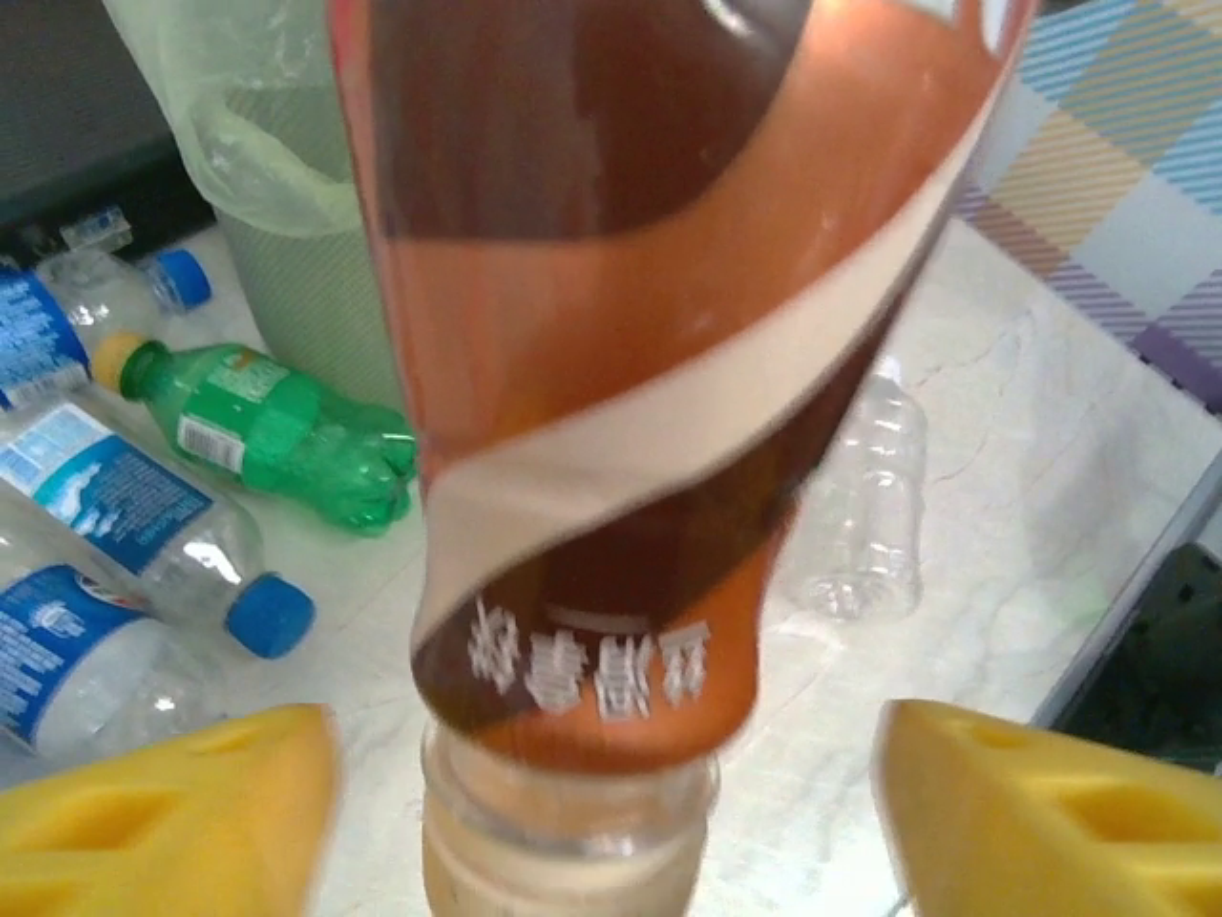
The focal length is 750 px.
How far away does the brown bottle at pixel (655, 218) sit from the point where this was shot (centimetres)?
5.4
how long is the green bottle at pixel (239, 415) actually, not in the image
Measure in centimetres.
16.6
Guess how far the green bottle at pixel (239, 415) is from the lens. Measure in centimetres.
33.0
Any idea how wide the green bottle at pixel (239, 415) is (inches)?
2.2
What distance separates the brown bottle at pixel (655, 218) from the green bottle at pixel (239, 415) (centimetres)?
32.1
